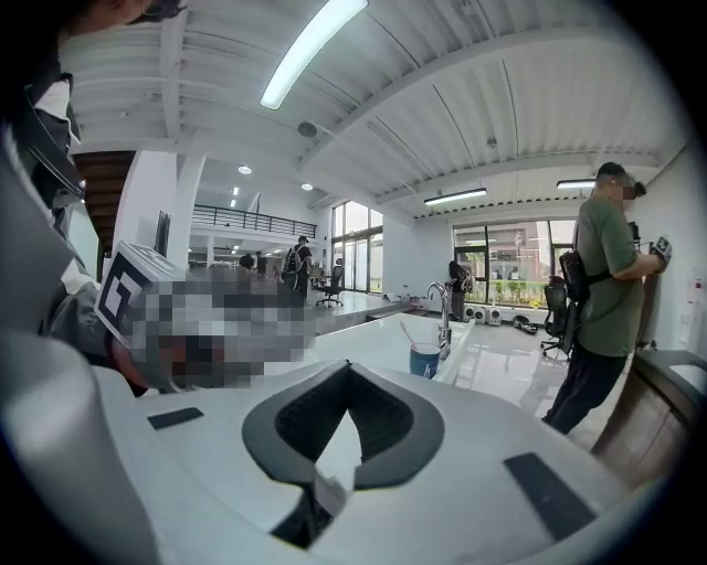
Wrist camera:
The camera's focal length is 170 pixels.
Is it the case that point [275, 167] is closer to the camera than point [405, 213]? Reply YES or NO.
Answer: YES
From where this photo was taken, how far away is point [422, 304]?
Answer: Approx. 14.7 ft
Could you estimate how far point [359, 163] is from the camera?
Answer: Approx. 7.3 ft
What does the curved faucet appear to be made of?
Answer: Shiny metal
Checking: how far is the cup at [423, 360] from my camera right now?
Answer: Approx. 1.1 ft
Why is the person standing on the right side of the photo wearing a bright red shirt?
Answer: The person standing on the right is wearing a green shirt, not a bright red one.
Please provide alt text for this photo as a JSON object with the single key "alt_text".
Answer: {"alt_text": "Fisheye view past a dark gripper into a bright, white-walled indoor space with several people, a faucet and large windows."}
